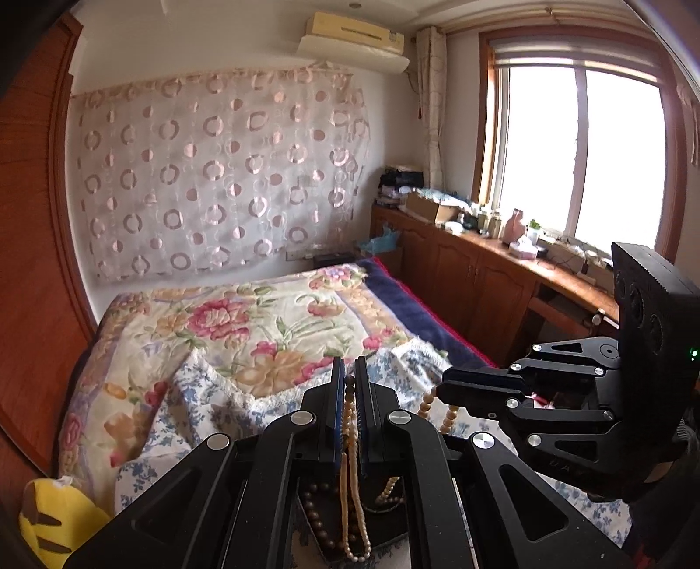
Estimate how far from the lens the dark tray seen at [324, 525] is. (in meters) Around 0.218 meters.
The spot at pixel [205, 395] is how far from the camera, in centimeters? It's roughly 64.8 centimeters from the lens.
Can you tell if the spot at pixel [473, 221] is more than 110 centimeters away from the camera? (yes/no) yes
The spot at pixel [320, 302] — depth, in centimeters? Estimated at 120.5 centimeters.
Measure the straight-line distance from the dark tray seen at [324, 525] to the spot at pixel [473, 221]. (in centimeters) Estimated: 190.4 centimeters.
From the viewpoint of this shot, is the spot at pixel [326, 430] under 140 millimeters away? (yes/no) yes
